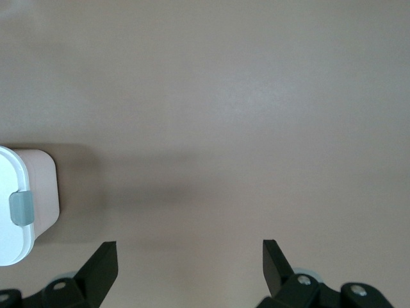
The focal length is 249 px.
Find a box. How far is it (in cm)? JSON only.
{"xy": [25, 205], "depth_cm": 46.6}
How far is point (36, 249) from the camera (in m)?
0.633
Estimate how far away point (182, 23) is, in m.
0.548
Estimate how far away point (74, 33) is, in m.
0.557
